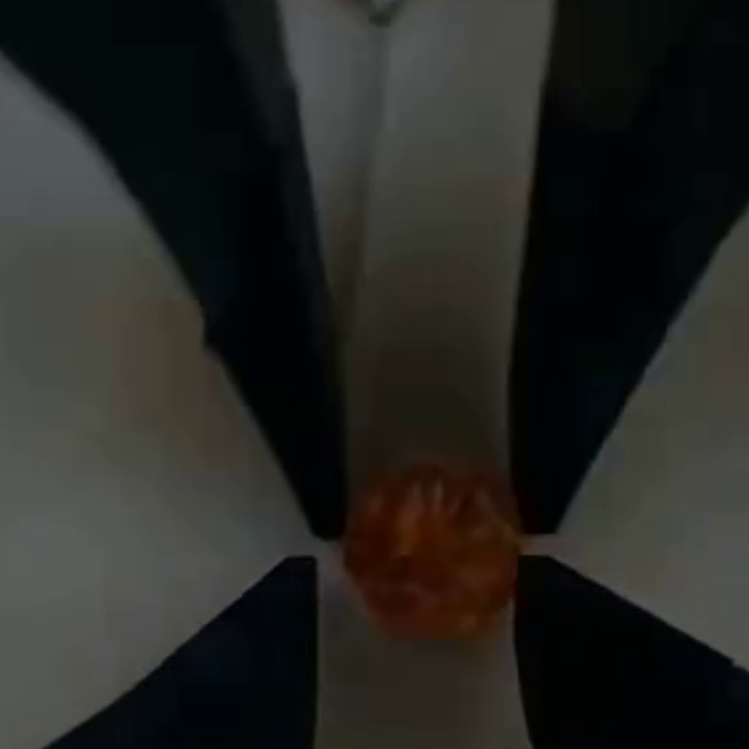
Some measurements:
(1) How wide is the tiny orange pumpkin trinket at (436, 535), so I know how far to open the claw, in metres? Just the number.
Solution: 0.021
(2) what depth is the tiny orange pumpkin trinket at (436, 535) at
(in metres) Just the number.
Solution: 0.103
